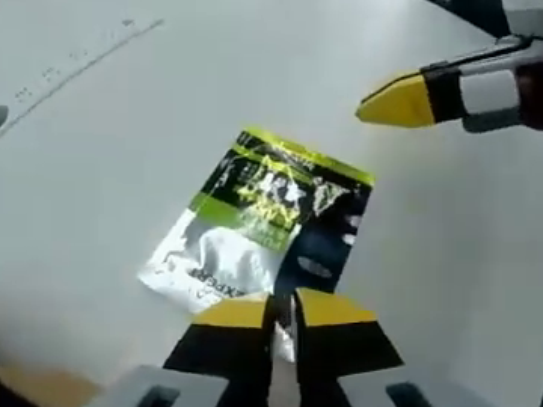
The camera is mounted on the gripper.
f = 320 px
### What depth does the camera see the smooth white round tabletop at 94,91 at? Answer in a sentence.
The depth is 10.8 inches.

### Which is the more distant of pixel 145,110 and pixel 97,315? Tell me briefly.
Pixel 145,110, I'd say.

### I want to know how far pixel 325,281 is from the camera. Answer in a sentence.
It's roughly 8.4 inches from the lens.

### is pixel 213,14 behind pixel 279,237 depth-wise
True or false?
True.

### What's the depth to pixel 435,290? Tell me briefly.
Somewhere near 8.6 inches.

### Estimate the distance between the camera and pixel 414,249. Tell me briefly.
Roughly 9.2 inches from the viewpoint.

